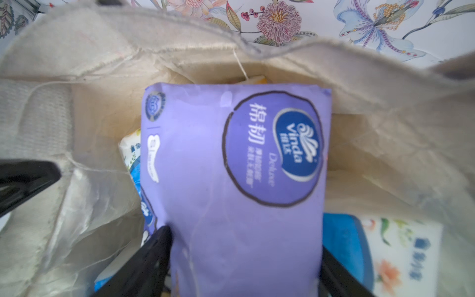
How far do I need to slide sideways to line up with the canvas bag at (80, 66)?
8.4 cm to the left
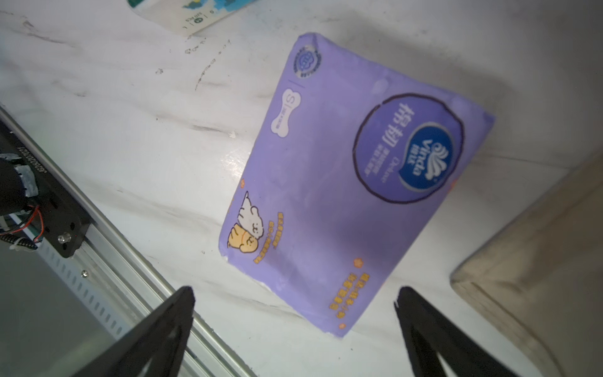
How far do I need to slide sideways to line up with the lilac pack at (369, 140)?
3.4 cm to the right
